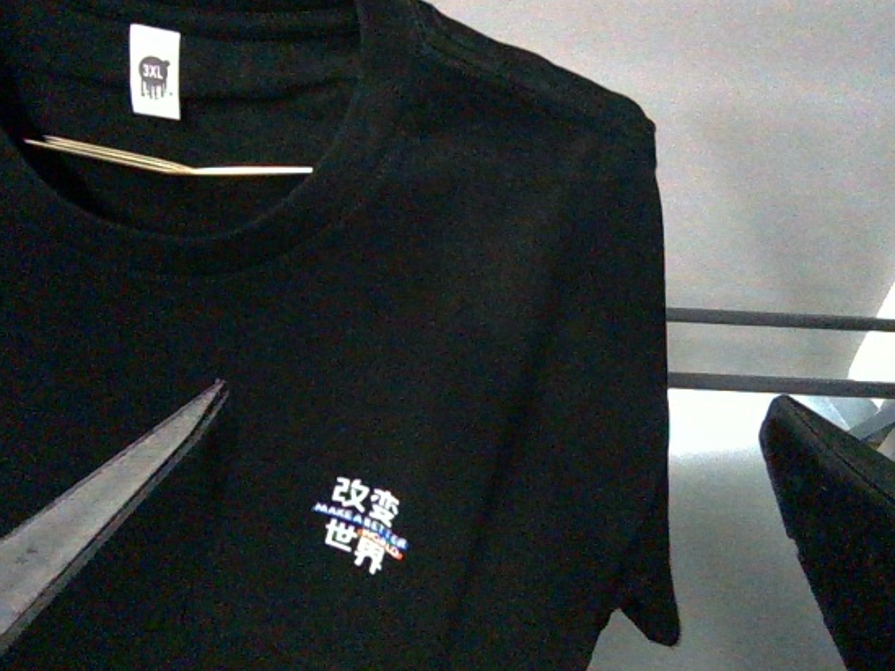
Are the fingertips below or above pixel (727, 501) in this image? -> above
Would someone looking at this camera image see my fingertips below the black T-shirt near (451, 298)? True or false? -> true
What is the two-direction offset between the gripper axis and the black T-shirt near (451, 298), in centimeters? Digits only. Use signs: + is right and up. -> [-0.3, -6.9]
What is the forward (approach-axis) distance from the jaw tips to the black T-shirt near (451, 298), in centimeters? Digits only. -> 14.8
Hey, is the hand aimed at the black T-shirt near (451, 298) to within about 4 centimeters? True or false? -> false
